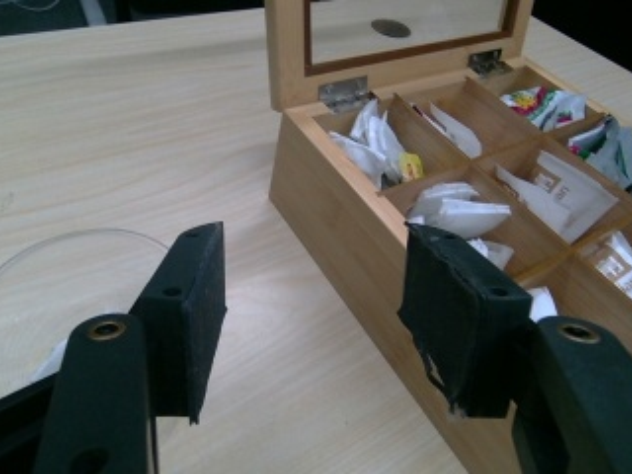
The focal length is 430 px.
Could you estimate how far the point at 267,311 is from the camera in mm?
250

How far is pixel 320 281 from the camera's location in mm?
271

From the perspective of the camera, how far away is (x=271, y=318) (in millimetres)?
247

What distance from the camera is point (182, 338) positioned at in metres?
0.072

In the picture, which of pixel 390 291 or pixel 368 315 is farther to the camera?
pixel 368 315

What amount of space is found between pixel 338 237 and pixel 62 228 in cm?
17.4

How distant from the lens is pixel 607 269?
244 millimetres

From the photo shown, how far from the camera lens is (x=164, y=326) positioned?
71 millimetres

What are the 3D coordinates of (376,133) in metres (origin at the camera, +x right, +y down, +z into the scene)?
(0.035, -0.062, 0.258)

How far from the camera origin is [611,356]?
66 mm

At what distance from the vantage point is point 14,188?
27.2 cm

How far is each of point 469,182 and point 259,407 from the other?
6.71 inches

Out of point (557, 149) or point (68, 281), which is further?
point (557, 149)

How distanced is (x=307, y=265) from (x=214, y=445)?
12.0cm

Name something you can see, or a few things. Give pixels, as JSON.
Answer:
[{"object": "clear round glass dish", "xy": [50, 297]}]

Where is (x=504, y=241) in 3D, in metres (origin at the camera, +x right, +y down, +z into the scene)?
(0.105, 0.003, 0.249)

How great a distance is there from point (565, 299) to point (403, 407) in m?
0.100

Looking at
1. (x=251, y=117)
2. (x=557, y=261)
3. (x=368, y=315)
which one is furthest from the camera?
(x=251, y=117)
